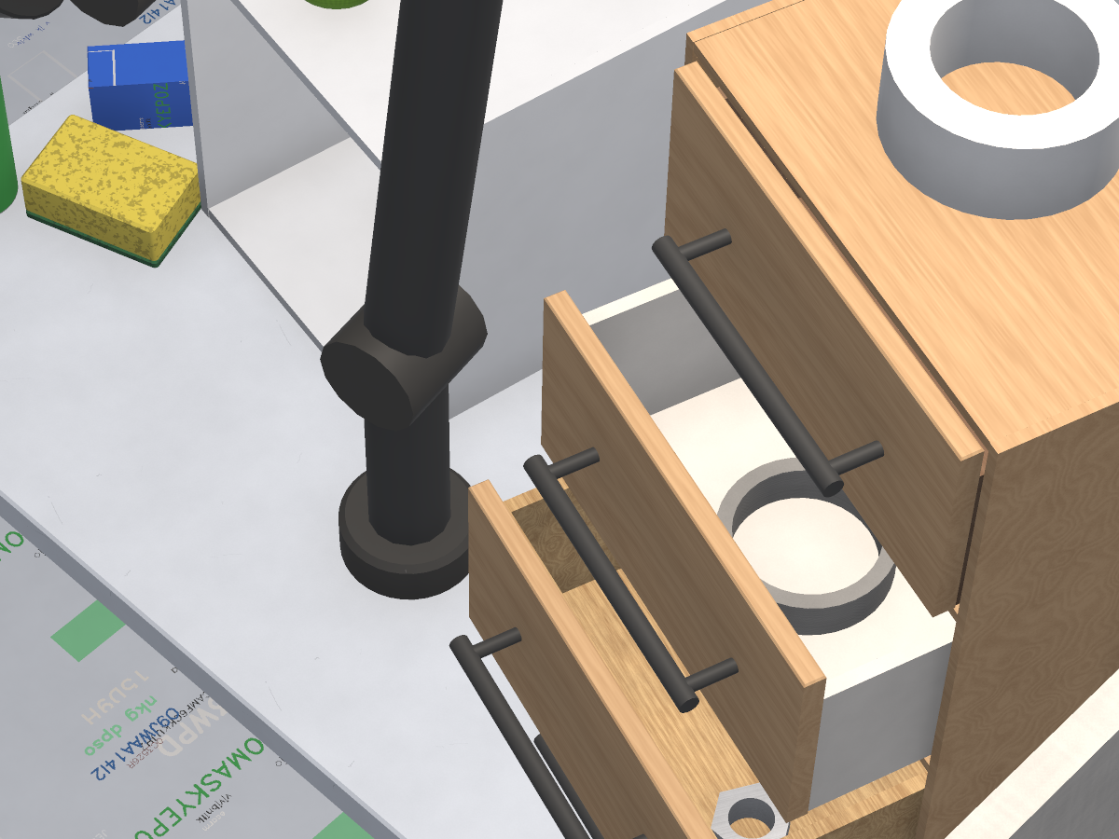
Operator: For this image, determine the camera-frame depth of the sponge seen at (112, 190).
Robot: 2.24 meters
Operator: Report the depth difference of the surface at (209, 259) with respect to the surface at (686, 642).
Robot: 0.52 meters
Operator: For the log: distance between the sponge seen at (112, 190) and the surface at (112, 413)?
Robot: 0.15 meters
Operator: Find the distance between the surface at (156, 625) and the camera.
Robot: 2.09 meters
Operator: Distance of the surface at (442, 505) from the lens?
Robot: 2.07 meters
